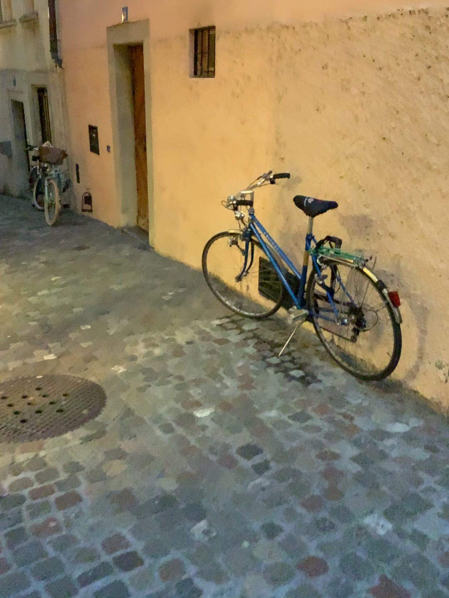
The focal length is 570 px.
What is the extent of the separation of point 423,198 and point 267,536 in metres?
1.62

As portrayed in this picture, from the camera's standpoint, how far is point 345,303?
3110 mm

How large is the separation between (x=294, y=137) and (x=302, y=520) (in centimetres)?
231

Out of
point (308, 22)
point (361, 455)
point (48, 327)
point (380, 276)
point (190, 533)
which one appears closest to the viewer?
point (190, 533)

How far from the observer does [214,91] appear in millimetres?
4360

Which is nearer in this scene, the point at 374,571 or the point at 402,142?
the point at 374,571

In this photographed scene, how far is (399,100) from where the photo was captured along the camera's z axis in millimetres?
2666

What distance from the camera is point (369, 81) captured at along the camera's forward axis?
2.83 meters

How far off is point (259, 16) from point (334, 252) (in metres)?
1.81

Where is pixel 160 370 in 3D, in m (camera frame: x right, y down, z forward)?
(-0.36, 0.40, 3.22)

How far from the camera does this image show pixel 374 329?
3043mm

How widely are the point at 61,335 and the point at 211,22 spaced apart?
2.59m

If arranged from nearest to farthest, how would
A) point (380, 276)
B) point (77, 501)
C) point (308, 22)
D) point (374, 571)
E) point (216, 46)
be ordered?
point (374, 571) < point (77, 501) < point (380, 276) < point (308, 22) < point (216, 46)

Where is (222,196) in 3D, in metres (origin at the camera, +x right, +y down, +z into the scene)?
(-0.02, -0.81, 4.47)

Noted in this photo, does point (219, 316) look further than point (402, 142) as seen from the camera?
Yes

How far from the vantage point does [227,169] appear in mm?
4341

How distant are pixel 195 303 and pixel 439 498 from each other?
252cm

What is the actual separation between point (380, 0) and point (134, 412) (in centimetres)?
229

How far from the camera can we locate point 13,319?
4.03m

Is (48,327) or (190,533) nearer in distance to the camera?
(190,533)

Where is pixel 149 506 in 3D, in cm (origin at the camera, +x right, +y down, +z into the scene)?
(-26, 73, 204)

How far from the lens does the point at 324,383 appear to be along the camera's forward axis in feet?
9.98

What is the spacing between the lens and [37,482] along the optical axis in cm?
216
